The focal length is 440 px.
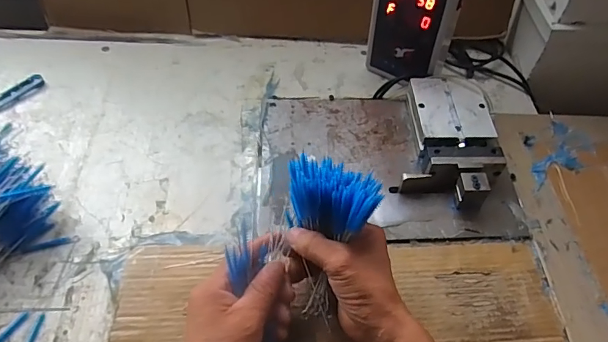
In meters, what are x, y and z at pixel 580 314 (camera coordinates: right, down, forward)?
(0.297, 0.154, 0.438)

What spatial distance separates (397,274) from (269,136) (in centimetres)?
24.2

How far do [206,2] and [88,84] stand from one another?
212mm

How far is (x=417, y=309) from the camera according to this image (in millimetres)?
444

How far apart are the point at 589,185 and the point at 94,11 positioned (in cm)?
77.9

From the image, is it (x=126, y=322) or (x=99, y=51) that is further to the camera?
(x=99, y=51)

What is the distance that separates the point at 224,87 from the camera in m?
0.663

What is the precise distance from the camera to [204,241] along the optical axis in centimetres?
50.2

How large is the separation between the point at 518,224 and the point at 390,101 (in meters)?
0.249

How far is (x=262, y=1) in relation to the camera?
70.9 cm

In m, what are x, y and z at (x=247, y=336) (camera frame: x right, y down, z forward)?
(-0.044, 0.134, 0.363)

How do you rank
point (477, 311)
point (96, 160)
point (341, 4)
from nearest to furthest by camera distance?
point (477, 311), point (96, 160), point (341, 4)

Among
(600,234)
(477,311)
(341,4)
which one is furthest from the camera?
(341,4)

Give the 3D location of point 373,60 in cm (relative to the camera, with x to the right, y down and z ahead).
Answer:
(10.8, -16.9, 66.4)

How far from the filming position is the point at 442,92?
57.9cm

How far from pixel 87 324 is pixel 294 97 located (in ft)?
1.217

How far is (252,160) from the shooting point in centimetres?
57.2

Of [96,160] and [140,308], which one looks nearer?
[140,308]

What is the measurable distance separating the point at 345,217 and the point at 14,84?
21.21 inches

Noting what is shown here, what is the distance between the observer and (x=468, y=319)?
43.9 cm

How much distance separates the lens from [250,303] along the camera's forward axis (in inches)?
14.97

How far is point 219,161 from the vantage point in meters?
0.575

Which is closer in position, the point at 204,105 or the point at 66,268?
the point at 66,268
